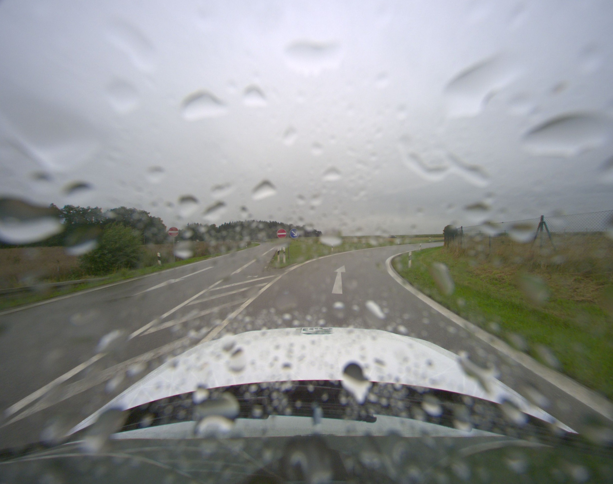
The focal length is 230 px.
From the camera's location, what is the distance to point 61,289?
7253 mm

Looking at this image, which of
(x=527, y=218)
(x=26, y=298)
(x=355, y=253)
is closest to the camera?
(x=26, y=298)

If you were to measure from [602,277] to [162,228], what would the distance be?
21.9 meters

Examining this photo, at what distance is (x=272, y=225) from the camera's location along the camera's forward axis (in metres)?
17.4

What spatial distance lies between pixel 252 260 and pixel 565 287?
609 inches

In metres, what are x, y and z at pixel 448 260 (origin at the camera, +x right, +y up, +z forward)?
(8.43, -1.21, 13.98)

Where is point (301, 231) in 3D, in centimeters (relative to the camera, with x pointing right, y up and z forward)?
(-70, 70, 1775)

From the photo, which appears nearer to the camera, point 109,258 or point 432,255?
point 109,258

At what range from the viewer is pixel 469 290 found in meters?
7.31

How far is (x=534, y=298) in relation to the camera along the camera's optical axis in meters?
5.92

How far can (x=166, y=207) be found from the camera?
682 inches

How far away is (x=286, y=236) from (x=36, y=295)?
12.9 metres

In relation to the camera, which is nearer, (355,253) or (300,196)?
(300,196)

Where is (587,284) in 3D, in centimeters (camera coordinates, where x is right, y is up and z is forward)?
(701, -111, 582)

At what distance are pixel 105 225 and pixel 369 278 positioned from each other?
1540 centimetres

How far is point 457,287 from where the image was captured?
765 cm

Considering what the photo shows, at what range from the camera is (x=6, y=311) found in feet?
18.6

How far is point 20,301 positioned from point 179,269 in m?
11.7

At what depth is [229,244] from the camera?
47213 mm

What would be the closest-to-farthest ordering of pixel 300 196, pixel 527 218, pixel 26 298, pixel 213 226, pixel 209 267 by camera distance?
pixel 26 298 < pixel 527 218 < pixel 209 267 < pixel 300 196 < pixel 213 226

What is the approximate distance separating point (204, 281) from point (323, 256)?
11939 mm

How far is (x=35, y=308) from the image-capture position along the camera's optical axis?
6549 millimetres

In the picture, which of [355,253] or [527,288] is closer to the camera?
[527,288]
